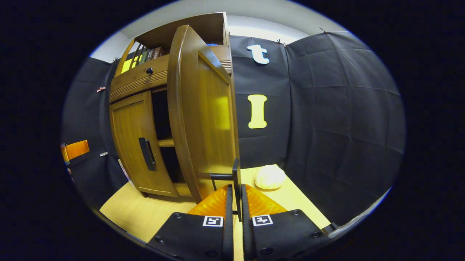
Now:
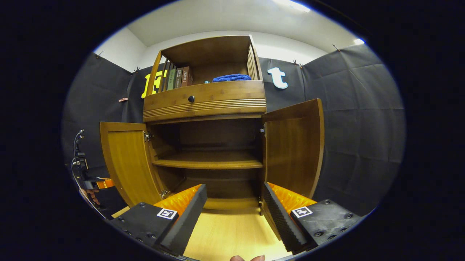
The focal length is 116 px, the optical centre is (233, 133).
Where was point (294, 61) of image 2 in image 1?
[278, 41]
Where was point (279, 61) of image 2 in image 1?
[261, 40]
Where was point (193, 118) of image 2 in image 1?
[153, 90]
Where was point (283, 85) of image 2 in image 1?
[265, 60]
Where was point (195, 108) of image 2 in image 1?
[153, 79]
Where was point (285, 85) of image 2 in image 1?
[267, 60]
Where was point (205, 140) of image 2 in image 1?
hidden
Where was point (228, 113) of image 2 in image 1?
hidden
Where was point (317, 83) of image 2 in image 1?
[302, 60]
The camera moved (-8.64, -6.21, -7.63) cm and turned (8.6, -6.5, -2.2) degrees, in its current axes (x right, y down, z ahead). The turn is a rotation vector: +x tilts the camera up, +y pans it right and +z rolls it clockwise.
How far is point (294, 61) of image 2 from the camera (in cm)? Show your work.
Same point in image 1: (278, 41)
Lens distortion: too large to triangulate
Depth ≈ 101.6 cm
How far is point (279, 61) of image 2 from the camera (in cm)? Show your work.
Same point in image 1: (261, 40)
Lens distortion: too large to triangulate
Depth ≈ 100.9 cm
